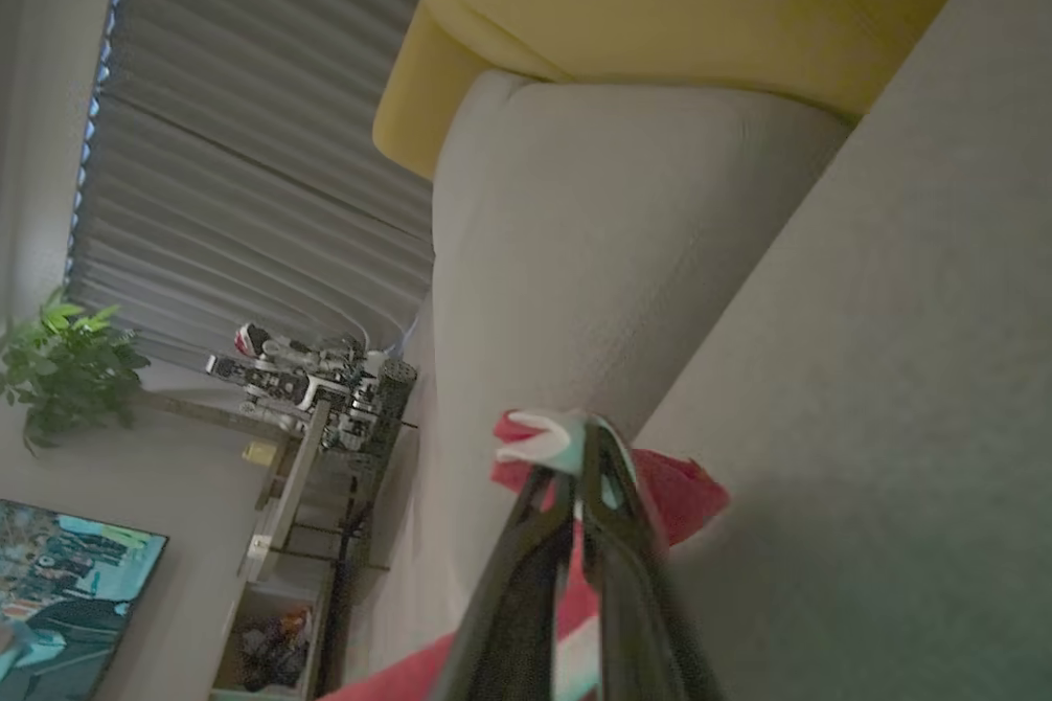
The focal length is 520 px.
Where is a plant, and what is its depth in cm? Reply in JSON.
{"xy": [62, 361], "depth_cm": 264.7}
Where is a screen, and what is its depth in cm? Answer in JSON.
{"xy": [16, 608], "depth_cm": 189.6}
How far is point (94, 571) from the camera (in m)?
2.13
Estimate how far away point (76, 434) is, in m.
2.60
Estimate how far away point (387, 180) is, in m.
3.18
